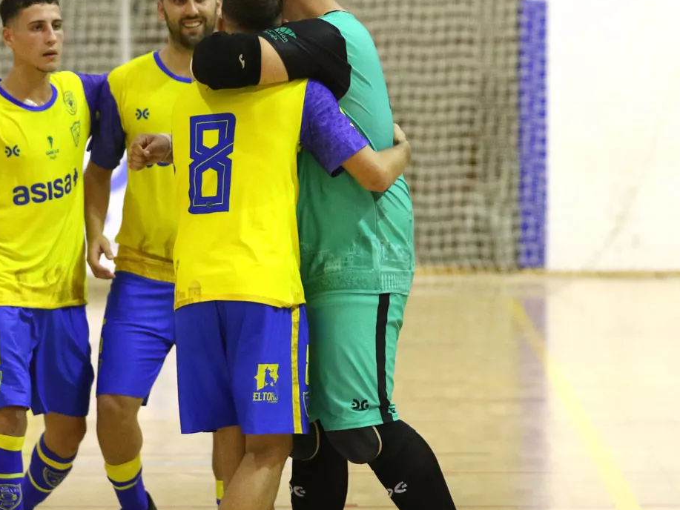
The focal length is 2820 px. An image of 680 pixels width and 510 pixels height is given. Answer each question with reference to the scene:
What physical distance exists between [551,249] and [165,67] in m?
24.5

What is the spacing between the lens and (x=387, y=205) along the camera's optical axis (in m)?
7.53

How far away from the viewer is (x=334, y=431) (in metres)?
7.35

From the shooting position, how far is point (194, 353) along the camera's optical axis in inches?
292

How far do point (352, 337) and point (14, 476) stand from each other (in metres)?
1.52

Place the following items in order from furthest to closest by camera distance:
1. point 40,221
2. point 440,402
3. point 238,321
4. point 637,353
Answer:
point 637,353, point 440,402, point 40,221, point 238,321

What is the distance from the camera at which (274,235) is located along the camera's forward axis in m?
7.25

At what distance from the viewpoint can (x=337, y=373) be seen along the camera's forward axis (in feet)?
24.0

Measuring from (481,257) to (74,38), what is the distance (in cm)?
585

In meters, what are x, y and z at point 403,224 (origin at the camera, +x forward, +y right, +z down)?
(7.61, 0.17, -0.08)

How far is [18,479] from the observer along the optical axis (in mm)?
8450

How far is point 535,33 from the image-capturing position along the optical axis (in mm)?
32683

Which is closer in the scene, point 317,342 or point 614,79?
point 317,342

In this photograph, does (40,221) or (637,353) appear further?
(637,353)

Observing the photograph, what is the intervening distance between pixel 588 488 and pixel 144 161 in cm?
361

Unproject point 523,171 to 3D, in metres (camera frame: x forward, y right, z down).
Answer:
(33.05, 2.14, -0.97)

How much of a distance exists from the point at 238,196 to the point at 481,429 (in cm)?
668

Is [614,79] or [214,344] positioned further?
[614,79]

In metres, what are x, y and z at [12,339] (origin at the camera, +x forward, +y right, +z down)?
(8.37, -0.97, 0.25)

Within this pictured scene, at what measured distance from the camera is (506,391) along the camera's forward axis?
16129 millimetres

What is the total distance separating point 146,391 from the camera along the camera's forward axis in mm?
8579

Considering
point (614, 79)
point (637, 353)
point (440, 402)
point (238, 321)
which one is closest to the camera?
point (238, 321)

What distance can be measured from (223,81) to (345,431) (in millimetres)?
975
